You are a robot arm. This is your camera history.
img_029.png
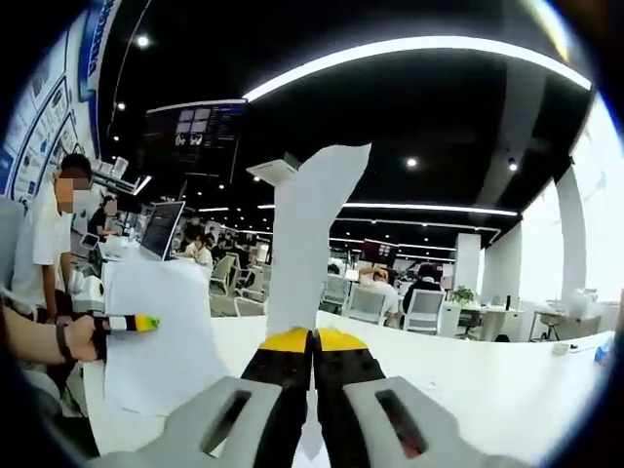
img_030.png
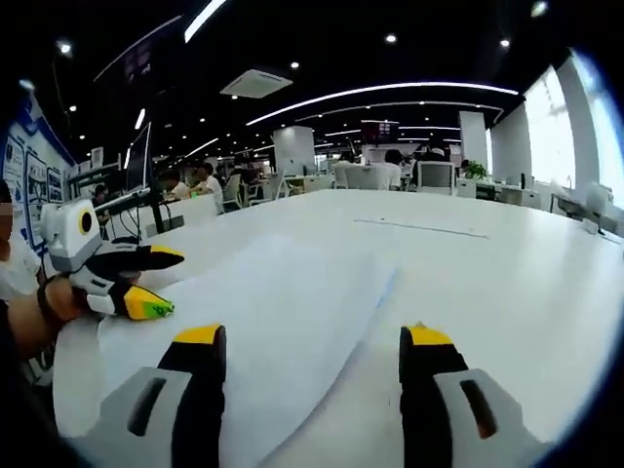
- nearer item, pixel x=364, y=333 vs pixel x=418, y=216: pixel x=364, y=333
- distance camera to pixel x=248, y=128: 4.89 metres
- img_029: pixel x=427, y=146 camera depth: 2.37 metres
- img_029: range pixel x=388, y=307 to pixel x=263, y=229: 3.65 metres
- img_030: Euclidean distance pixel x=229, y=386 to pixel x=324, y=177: 3.82 metres
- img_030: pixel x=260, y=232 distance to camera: 0.41 metres
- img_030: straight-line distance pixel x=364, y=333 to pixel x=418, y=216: 0.40 metres
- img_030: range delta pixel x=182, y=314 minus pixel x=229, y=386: 0.07 metres
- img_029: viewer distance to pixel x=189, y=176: 0.72 metres
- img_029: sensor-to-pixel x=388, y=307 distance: 2.16 metres
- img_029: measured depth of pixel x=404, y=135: 2.34 metres
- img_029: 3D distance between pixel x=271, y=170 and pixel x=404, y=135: 2.25 metres
